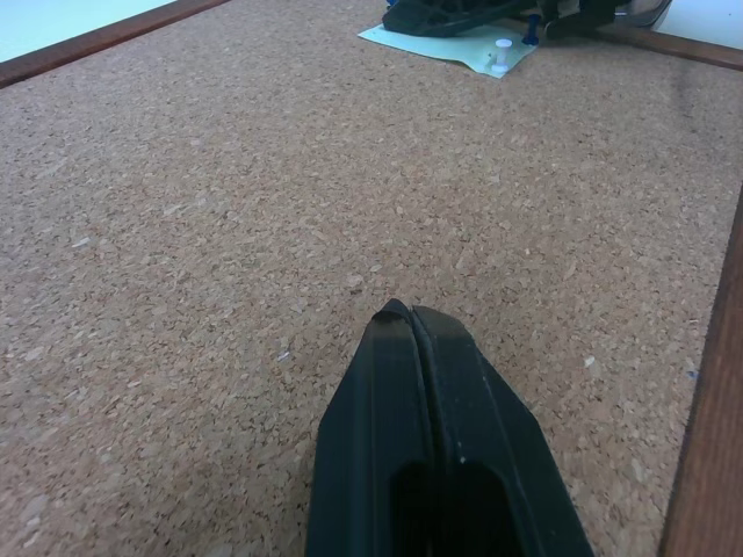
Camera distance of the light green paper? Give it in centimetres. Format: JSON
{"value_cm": 21.1}
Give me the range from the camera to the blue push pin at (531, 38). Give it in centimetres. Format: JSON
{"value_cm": 21.4}
